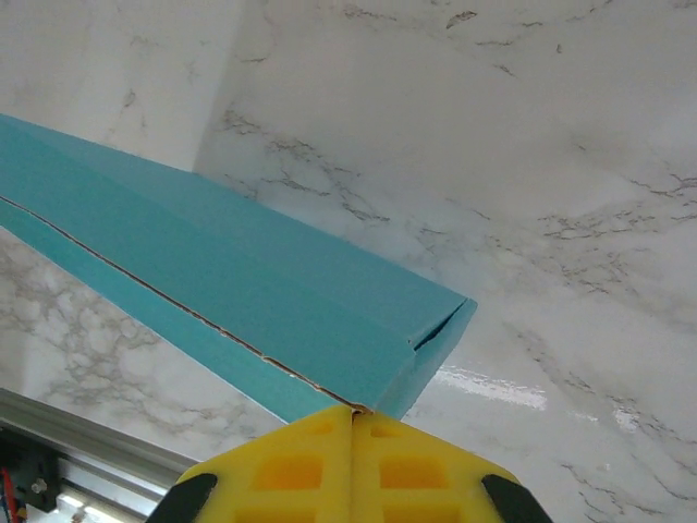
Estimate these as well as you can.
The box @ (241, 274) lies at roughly 0.12 metres from the camera.
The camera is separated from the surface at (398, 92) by 0.23 metres.
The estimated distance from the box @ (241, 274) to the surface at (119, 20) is 0.27 metres.
